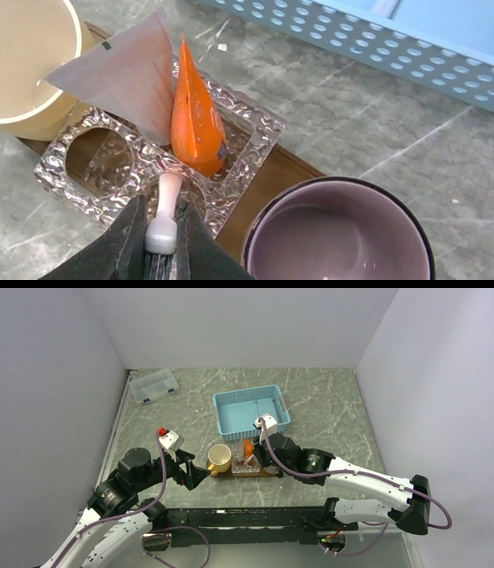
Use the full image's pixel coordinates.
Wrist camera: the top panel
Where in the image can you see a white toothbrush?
(160, 232)

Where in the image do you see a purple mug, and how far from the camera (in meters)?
(340,240), 0.299 meters

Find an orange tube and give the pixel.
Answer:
[195, 114]

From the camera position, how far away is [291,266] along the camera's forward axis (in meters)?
0.297

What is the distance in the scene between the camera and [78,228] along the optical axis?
325 mm

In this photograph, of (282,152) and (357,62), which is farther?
(357,62)

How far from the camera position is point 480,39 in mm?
362

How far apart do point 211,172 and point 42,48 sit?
0.488 ft

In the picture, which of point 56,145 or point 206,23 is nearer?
point 56,145

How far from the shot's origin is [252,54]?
0.354 meters

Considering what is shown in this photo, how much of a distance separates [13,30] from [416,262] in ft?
0.834

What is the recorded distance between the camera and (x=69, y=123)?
23.1cm

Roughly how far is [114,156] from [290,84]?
16.3 cm

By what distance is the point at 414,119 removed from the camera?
1.156 feet

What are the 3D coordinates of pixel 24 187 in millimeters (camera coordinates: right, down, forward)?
(-172, 37, 328)

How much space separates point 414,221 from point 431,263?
0.020 metres

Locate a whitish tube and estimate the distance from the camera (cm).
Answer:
(121, 77), 17.5 cm

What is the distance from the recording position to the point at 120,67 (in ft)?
0.556

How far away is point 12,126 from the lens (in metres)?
0.211

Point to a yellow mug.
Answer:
(3,51)

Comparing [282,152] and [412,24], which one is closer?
[282,152]

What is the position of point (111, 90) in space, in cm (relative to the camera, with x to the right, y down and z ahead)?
(-5.5, -2.0, 17.8)

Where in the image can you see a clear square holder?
(89, 161)
